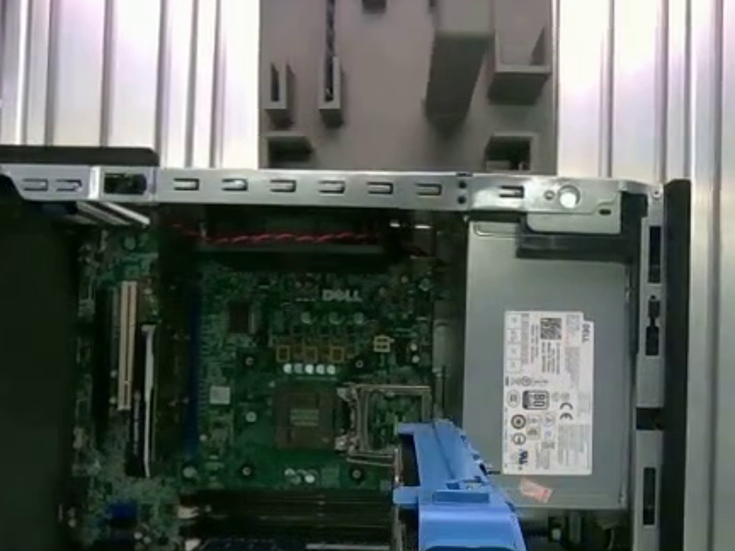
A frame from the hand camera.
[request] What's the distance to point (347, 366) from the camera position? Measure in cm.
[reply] 45.8cm
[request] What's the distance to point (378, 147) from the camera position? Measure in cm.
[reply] 48.5cm
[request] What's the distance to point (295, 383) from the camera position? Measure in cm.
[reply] 45.9cm
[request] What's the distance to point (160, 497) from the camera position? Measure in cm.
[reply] 45.6cm
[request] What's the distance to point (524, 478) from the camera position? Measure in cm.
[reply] 30.9cm
